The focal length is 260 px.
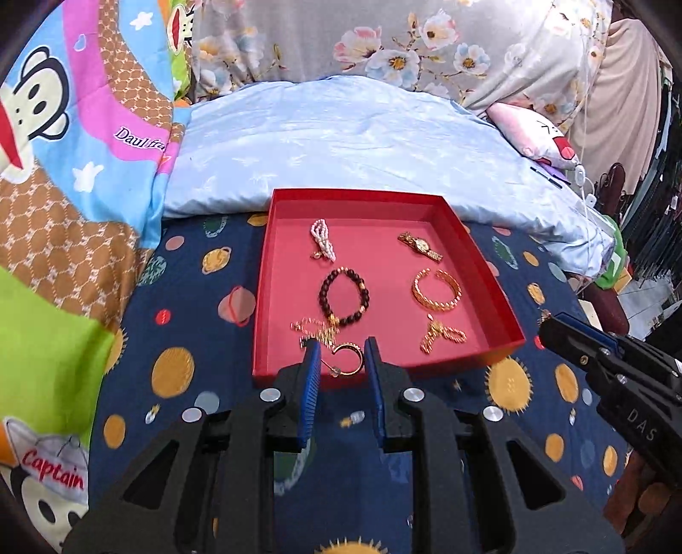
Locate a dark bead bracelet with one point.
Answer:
[344, 301]

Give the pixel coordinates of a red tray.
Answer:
(482, 266)

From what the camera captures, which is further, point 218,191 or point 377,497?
point 218,191

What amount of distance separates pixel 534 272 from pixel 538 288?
0.121 feet

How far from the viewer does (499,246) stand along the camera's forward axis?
1.228 feet

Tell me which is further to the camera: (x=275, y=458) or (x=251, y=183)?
(x=251, y=183)

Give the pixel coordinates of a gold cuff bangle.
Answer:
(436, 290)

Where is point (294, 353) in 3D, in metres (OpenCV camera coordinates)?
(-0.042, 0.070, 0.229)

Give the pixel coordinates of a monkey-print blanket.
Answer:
(64, 171)

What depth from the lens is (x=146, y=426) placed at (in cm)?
15.7

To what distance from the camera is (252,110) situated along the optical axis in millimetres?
591

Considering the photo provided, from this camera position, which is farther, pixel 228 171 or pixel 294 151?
pixel 294 151

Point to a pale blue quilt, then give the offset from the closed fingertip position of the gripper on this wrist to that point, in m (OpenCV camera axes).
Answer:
(362,145), offset (0.044, -0.296, 0.344)

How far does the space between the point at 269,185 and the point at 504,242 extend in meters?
0.39

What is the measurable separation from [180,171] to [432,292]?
426 mm

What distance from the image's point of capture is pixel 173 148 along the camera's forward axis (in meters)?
0.37

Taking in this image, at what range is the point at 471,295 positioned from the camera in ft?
0.94

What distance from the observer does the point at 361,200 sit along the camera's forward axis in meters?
0.34

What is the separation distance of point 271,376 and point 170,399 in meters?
0.12

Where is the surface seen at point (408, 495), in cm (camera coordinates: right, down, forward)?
(5.4, 17.7, 15.2)

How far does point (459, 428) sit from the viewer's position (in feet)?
0.21

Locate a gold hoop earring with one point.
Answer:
[346,361]

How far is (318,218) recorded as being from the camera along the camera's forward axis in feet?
1.16
